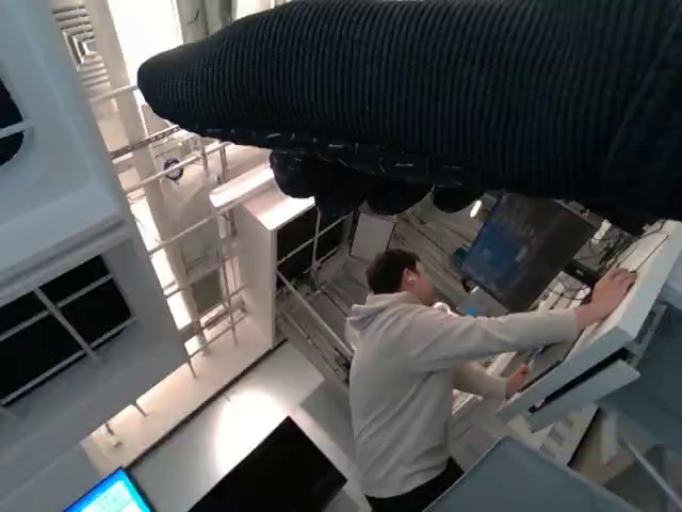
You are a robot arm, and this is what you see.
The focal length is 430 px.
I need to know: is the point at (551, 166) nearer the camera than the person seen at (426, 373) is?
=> yes
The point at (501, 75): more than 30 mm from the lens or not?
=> yes
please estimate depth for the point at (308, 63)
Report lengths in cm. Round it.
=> 7 cm
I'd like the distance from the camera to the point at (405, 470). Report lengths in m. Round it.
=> 1.02 m
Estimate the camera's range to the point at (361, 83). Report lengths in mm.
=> 70 mm
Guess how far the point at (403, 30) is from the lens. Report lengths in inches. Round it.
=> 3 in
